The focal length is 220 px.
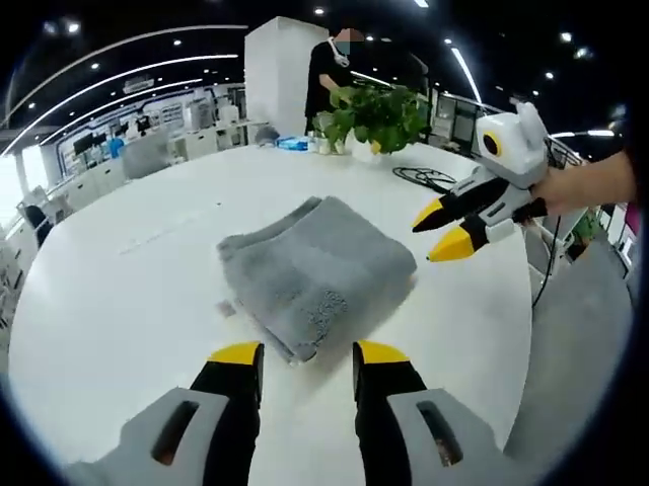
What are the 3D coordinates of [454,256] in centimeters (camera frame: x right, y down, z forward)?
(13.4, 1.0, 17.8)

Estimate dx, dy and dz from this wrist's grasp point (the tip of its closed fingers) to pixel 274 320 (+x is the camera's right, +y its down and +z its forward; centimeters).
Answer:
(-3.3, 1.2, 4.8)

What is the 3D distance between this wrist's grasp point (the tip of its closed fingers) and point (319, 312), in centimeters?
4.8

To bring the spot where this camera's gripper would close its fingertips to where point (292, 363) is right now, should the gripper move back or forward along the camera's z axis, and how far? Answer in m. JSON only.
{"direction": "forward", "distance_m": 0.045}

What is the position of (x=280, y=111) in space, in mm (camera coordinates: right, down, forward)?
(-528, -1957, 2658)

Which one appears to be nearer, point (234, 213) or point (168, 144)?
point (234, 213)

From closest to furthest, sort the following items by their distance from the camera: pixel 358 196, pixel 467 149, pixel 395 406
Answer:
pixel 395 406, pixel 358 196, pixel 467 149

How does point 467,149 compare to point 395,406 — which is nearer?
point 395,406

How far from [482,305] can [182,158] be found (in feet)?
8.902

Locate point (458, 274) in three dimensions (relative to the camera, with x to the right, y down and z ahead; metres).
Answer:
(0.209, 0.042, 0.265)

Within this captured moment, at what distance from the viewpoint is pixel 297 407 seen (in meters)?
0.137

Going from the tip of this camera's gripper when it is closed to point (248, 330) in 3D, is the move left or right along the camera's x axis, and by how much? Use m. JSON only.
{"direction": "left", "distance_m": 0.065}

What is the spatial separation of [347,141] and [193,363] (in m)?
0.781

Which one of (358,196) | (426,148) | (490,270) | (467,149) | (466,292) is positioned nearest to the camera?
(466,292)

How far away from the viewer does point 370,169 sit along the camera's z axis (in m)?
0.638

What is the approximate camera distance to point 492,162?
0.540 ft

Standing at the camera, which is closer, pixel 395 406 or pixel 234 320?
pixel 395 406

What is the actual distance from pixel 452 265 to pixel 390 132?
452 millimetres

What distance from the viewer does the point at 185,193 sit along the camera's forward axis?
1.557 ft

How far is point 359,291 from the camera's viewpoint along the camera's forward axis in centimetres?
19.3

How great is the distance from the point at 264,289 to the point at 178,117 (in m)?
6.442

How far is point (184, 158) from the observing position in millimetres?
2056

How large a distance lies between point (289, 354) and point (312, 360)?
0.071 feet

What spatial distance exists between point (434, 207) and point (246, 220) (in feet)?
0.974

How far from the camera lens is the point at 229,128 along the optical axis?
2.277 metres

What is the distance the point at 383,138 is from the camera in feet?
1.853

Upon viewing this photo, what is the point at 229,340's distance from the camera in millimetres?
184
